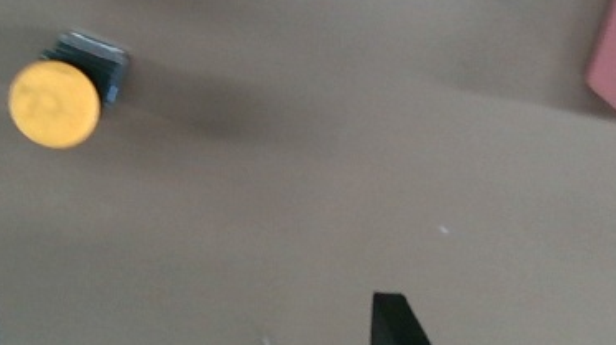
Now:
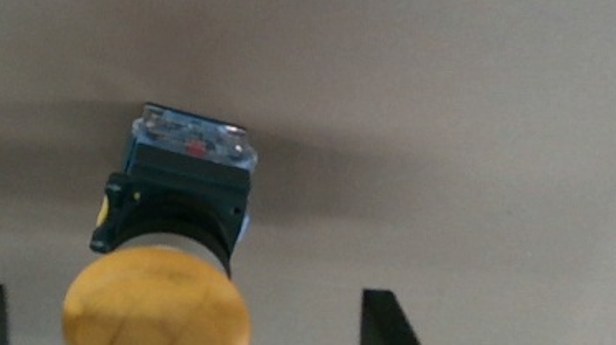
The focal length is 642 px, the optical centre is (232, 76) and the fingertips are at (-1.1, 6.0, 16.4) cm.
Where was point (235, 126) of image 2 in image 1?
[119, 49]
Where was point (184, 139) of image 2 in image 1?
[87, 46]
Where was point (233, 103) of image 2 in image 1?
[119, 35]
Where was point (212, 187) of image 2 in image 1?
[96, 64]
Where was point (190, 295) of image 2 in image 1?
[69, 81]
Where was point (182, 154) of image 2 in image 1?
[84, 51]
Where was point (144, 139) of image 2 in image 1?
[64, 41]
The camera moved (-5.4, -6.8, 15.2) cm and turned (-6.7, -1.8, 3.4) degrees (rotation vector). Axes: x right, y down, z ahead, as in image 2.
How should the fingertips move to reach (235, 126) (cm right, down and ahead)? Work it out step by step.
In image 1: (119, 49)
Lens distortion: small
Corrected for the turn = (119, 49) rotated by (6.7, 1.8, -3.4) degrees = (135, -20)
Parallax in y = -20 - 126 = -146 px
Pixels from centre = -20 - 76 = -96 px
Depth = (focal length · move down - pixels from centre · move ahead) / parallax = (642 · (-6.8) - (-96) · 15.2) / (-146) = (-4365.6 - (-1459.2)) / (-146) = -2906.4 / (-146) = 19.9 cm
Right of the camera = (x - centre x) · depth / focal length = (235 - 232) · 19.9 / 642 = 0.1 cm
Down from the camera = (y - centre y) · depth / focal length = (126 - 76) · 19.9 / 642 = 1.5 cm
Offset = (right, down, depth) - fingertips = (0.1, 1.5, 19.9) - (-1.1, 6.0, 16.4) = (1.2, -4.5, 3.5) cm
Between the fingers? no
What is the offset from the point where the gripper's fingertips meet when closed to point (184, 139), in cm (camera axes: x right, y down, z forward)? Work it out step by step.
In image 1: (87, 46)
Lens distortion: small
Corrected for the turn = (87, 46) rotated by (6.7, 1.8, -3.4) degrees = (103, -21)
Parallax in y = -21 - 139 = -160 px
Pixels from centre = -21 - 76 = -97 px
Depth = (focal length · move down - pixels from centre · move ahead) / parallax = (642 · (-6.8) - (-97) · 15.2) / (-160) = (-4365.6 - (-1474.4)) / (-160) = -2891.2 / (-160) = 18.1 cm
Right of the camera = (x - centre x) · depth / focal length = (184 - 232) · 18.1 / 642 = -1.4 cm
Down from the camera = (y - centre y) · depth / focal length = (139 - 76) · 18.1 / 642 = 1.8 cm
Offset = (right, down, depth) - fingertips = (-1.4, 1.8, 18.1) - (-1.1, 6.0, 16.4) = (-0.3, -4.2, 1.7) cm
Between the fingers? no
